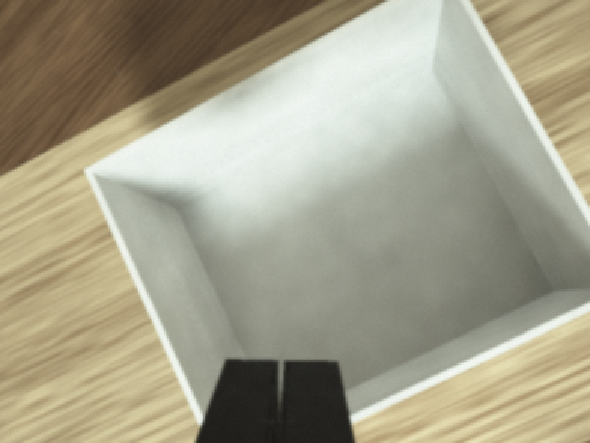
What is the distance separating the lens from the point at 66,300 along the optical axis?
0.988ft

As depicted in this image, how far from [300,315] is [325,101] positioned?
0.305 ft

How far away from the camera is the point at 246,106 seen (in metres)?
0.224

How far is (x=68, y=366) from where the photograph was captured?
11.69 inches

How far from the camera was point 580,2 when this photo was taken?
281mm

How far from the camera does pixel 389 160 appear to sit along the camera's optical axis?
0.926 feet

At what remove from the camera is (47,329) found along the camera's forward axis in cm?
30.1

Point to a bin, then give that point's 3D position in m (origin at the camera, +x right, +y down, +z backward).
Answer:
[360,211], at (0.029, -0.004, -0.281)

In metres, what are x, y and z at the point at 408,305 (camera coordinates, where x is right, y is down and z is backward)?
(0.049, 0.036, -0.273)

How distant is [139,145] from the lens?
0.212 m

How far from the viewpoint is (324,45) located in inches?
8.21

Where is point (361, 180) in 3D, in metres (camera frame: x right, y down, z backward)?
(0.030, -0.018, -0.283)
